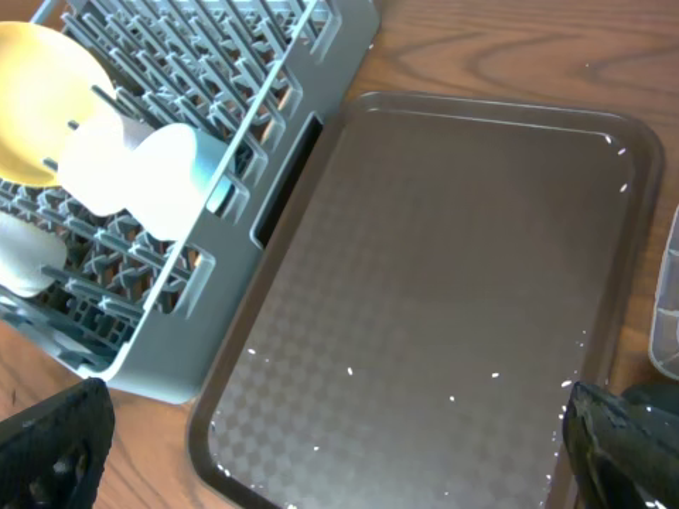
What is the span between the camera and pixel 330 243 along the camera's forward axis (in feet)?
1.443

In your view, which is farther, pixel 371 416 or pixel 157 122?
pixel 157 122

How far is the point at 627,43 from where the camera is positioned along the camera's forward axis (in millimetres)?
413

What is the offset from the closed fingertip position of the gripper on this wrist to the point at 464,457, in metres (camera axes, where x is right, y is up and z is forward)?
(0.092, -0.112, 0.237)

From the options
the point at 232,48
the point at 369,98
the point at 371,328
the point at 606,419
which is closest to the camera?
the point at 606,419

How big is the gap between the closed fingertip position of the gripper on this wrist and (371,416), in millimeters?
288

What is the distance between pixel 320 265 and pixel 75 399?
0.353 meters

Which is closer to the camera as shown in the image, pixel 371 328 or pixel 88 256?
pixel 371 328

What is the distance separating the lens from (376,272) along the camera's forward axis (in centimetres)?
41.1

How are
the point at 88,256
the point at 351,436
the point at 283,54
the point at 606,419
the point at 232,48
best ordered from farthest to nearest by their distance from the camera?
the point at 232,48 → the point at 88,256 → the point at 283,54 → the point at 351,436 → the point at 606,419

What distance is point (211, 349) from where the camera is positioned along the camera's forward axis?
431mm

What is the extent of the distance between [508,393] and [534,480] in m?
0.058

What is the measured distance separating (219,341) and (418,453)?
20.8 centimetres

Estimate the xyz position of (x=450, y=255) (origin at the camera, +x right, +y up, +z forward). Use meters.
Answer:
(0.095, -0.001, 0.394)

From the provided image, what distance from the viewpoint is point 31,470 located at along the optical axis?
0.237 ft

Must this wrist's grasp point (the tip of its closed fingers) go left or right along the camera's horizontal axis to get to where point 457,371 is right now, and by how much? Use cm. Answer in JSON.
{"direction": "right", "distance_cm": 9.3}

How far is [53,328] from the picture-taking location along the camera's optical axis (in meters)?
0.446

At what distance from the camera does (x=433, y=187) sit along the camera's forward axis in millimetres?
424

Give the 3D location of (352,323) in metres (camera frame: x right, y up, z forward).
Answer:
(0.012, -0.060, 0.401)

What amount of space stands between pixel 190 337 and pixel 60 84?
0.380m

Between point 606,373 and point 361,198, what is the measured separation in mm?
249

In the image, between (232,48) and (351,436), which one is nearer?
(351,436)

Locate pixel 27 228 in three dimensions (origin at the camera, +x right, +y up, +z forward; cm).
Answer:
(-32.5, 2.7, 47.0)

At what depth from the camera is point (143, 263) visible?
0.495m

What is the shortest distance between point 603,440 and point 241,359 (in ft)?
1.232

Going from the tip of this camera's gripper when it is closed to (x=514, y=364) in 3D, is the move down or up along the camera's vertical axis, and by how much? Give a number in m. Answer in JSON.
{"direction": "down", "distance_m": 0.047}

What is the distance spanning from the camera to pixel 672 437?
7.0 cm
